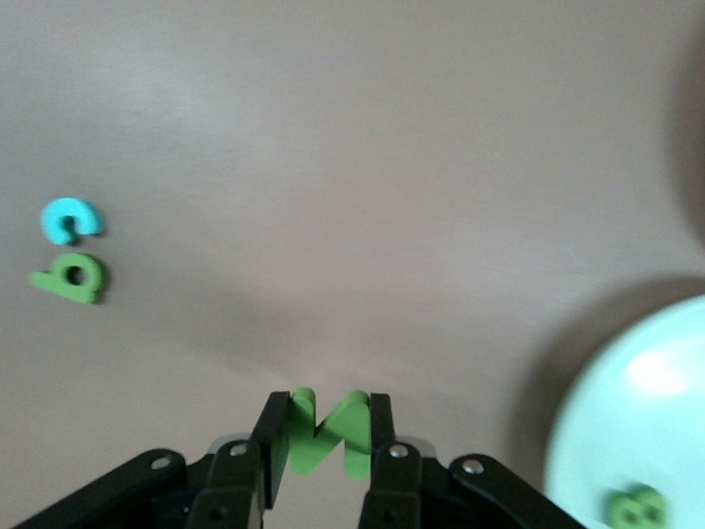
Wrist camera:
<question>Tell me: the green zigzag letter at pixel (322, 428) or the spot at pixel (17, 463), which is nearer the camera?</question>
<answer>the green zigzag letter at pixel (322, 428)</answer>
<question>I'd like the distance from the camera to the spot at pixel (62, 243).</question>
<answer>approx. 22 centimeters</answer>
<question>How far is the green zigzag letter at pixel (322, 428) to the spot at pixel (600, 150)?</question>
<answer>approx. 20 centimeters</answer>
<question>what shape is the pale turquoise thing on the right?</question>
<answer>It's round with a smooth curved edge, partly cut off by the frame.</answer>
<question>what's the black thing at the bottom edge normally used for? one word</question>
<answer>gripping</answer>
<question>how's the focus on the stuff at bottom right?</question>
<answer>a bit soft and blurry</answer>
